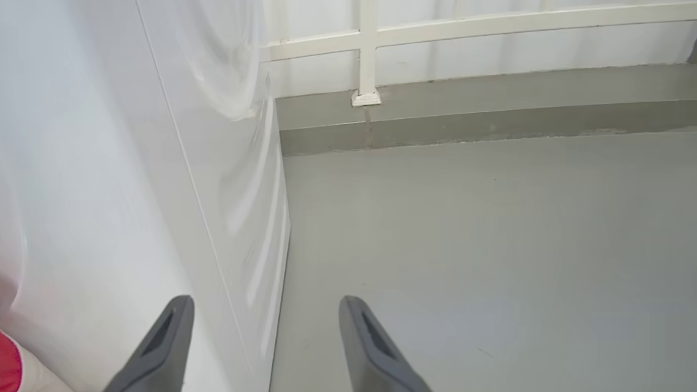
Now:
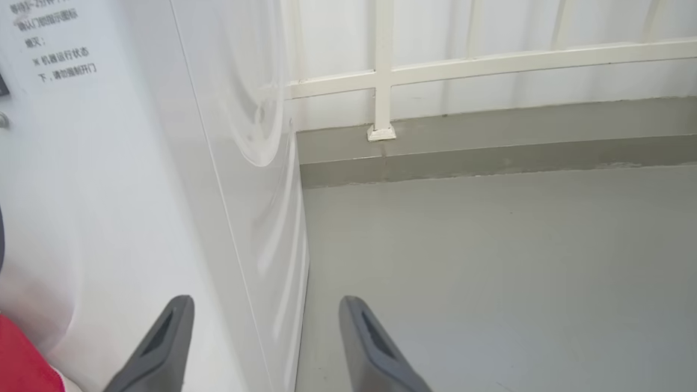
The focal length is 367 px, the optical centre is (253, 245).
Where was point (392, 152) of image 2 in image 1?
[376, 118]
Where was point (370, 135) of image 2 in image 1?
[354, 100]
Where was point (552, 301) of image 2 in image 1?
[533, 266]
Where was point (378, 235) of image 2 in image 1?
[360, 202]
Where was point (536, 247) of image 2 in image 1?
[519, 213]
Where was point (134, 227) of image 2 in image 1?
[75, 167]
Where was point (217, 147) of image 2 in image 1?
[173, 81]
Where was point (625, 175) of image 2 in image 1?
[609, 141]
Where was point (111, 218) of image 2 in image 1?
[48, 158]
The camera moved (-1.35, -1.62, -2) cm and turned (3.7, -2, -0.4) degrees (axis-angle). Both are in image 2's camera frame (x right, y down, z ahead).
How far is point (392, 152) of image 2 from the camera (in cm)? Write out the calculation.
Match in image 1: (376, 118)
Lens distortion: small
Corrected for the turn = (376, 118) rotated by (-3.7, 2, 0.4) degrees = (389, 144)
Disparity in y = 144 − 152 = -8 px, too small to triangulate
Depth ≈ 85.2 cm
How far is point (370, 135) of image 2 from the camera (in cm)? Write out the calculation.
Match in image 1: (354, 100)
Lens distortion: small
Corrected for the turn = (354, 100) rotated by (-3.7, 2, 0.4) degrees = (366, 126)
Disparity in y = 126 − 135 = -9 px, too small to triangulate
Depth ≈ 90.3 cm
